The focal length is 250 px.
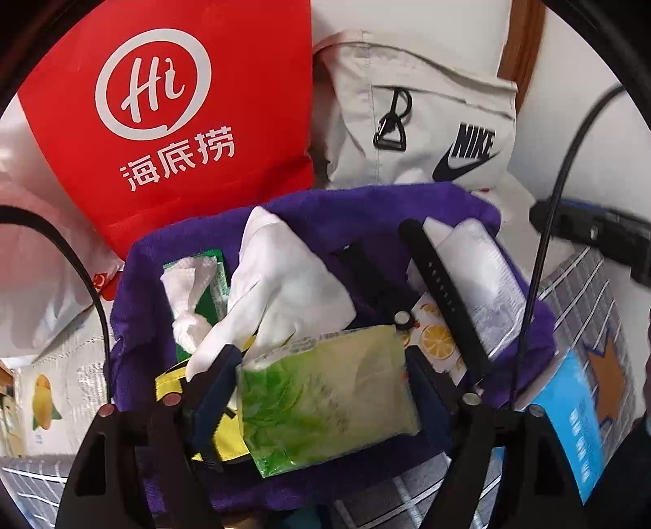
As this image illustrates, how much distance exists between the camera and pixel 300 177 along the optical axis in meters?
0.215

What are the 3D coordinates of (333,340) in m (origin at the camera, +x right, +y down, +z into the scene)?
(0.005, 0.024, 0.102)

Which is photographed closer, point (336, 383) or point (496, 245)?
point (336, 383)

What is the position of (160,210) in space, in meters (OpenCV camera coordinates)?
(-0.142, -0.064, 0.181)

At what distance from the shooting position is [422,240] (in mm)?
176

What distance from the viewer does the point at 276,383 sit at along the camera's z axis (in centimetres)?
9.5

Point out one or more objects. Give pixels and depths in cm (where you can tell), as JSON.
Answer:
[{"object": "light blue pack", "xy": [578, 415]}, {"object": "clear plastic pouch", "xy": [488, 277]}, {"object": "red paper bag", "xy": [171, 114], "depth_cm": 11.9}, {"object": "green tissue pack", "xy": [330, 395], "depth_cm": 9.1}, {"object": "purple towel", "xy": [366, 208], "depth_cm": 22.1}, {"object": "white cloth", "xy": [281, 277], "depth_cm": 14.1}]

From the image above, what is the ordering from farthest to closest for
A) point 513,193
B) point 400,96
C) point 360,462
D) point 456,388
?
point 513,193 → point 400,96 → point 360,462 → point 456,388

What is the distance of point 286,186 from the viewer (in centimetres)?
21.4

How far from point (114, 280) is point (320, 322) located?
0.734ft

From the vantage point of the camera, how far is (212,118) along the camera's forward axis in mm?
135

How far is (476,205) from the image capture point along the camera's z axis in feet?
0.709

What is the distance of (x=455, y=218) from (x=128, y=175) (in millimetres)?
299

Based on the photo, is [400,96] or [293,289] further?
[400,96]

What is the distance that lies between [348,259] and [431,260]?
0.070m

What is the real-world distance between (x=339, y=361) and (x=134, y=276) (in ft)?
0.589

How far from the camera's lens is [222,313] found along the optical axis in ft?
0.586

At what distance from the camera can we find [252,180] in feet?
0.639
